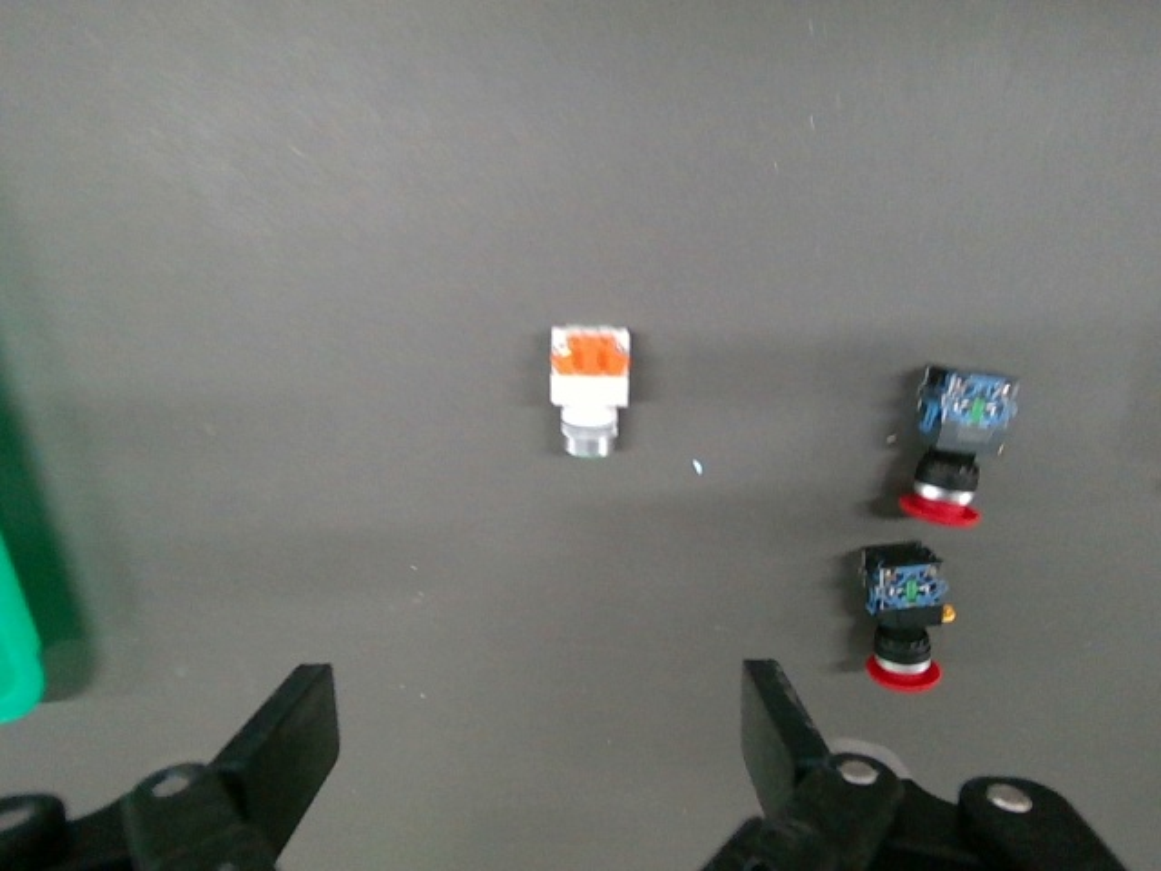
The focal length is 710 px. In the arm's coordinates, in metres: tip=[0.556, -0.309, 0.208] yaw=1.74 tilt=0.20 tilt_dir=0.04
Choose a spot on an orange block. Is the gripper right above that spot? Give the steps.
Orange block: pixel (590, 369)
Spot straight below the gripper: (575, 457)
Gap right in the picture ≈ 0.008 m
Gap up in the picture ≈ 0.046 m
Picture right, in the arm's axes = (cos(yaw), sin(yaw)) = (cos(1.74), sin(1.74)) = (-0.168, 0.986)
Picture up, in the arm's axes = (-sin(yaw), cos(yaw)) = (-0.986, -0.168)
Move = gap right * picture right + gap up * picture up = 0.008 * (-0.168, 0.986) + 0.046 * (-0.986, -0.168) = (-0.047, 0.000) m
Goal = tip + move = (0.556, -0.309) + (-0.047, 0.000) = (0.509, -0.309) m
Distance to move = sqrt((-0.047)^2 + 0.000^2) = 0.047 m
Lined up (within 0.02 m)? 0.047 >= 0.02, so no
